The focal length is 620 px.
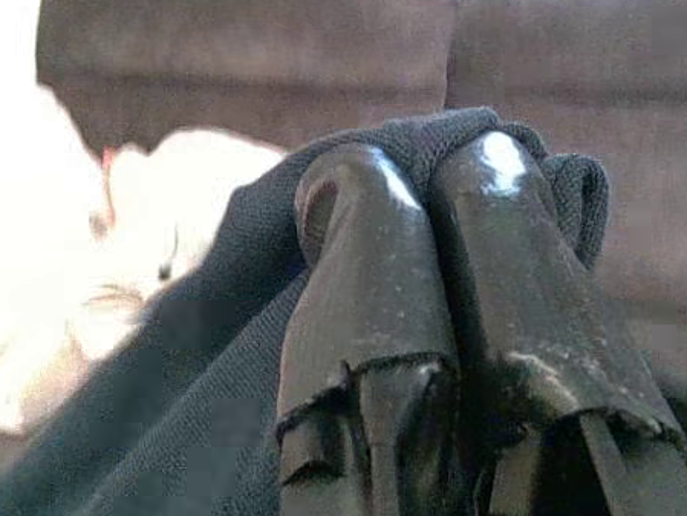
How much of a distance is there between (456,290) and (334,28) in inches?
39.68

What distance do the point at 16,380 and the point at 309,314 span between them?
79.5cm

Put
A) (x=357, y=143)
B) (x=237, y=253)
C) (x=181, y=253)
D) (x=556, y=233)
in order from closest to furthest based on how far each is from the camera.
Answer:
(x=556, y=233) < (x=357, y=143) < (x=237, y=253) < (x=181, y=253)

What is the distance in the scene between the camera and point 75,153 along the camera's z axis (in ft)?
3.071

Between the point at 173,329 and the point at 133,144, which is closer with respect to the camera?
the point at 173,329

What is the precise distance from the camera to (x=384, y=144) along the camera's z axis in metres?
0.090

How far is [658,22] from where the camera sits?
82.1 cm

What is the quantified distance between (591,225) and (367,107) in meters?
0.932

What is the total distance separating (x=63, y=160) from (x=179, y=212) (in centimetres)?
28.6

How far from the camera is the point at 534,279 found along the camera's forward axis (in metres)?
0.060

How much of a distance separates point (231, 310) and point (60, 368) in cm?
73.1

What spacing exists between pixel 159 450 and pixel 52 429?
0.131ft

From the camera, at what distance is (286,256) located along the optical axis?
109 millimetres

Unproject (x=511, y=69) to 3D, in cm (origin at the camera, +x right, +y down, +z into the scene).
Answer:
(25.5, -28.6, 91.4)

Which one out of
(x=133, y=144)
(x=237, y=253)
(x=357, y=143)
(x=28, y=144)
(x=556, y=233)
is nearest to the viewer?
(x=556, y=233)

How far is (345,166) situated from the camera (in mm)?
82

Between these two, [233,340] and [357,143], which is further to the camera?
[233,340]

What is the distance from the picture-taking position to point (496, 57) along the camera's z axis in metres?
0.922

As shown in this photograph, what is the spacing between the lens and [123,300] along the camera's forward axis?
2.457 feet

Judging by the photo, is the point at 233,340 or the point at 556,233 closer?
the point at 556,233

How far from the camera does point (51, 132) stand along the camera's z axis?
0.923 m

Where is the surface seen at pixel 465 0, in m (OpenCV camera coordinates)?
(0.199, -0.418, 0.975)

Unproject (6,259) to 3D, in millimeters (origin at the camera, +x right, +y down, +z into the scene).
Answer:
(-416, 1, 774)
